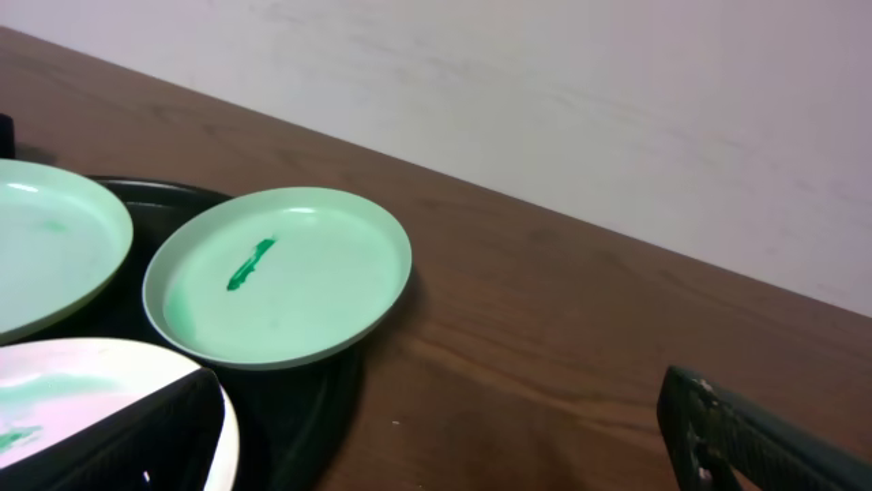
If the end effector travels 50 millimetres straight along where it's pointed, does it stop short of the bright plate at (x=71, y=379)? Yes
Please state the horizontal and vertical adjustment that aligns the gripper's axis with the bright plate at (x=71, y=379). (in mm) You'd move 196 millimetres to the left and 95 millimetres down.
